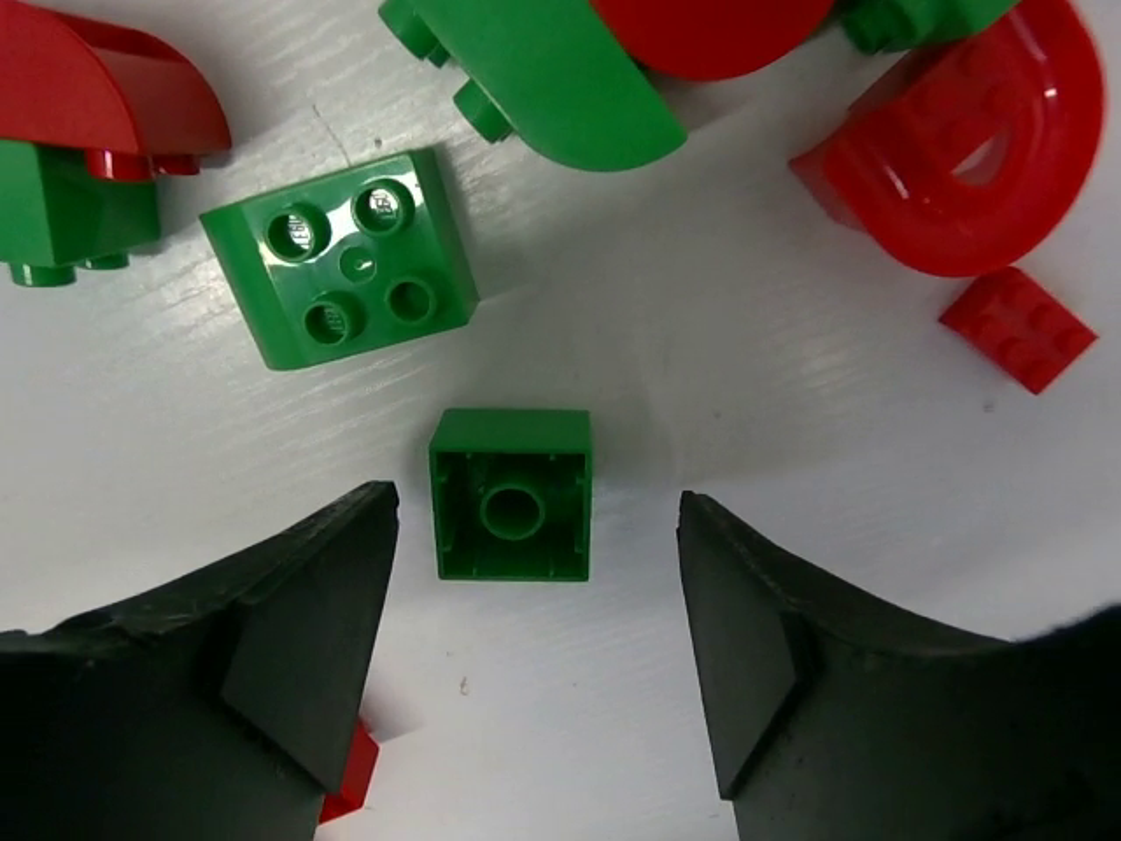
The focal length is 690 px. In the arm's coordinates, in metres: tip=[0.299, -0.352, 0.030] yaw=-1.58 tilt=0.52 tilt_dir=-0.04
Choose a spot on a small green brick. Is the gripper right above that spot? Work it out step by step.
Small green brick: pixel (512, 468)
Spot straight below the gripper: (532, 503)
Error right in the image: about -0.004 m
Error up in the image: about 0.011 m
Image right, in the arm's axes = (cos(yaw), sin(yaw)) = (cos(-1.58), sin(-1.58)) = (-0.009, -1.000)
Image up, in the arm's axes = (-sin(yaw), cos(yaw)) = (1.000, -0.009)
Move = error right * image right + error up * image up = -0.004 * (-0.009, -1.000) + 0.011 * (1.000, -0.009) = (0.011, 0.004) m
New position = tip + move = (0.299, -0.352) + (0.011, 0.004) = (0.310, -0.348) m
Length of the move = sqrt(0.011^2 + 0.004^2) = 0.012 m
Lined up (within 0.02 m)? 0.012 < 0.02, so yes
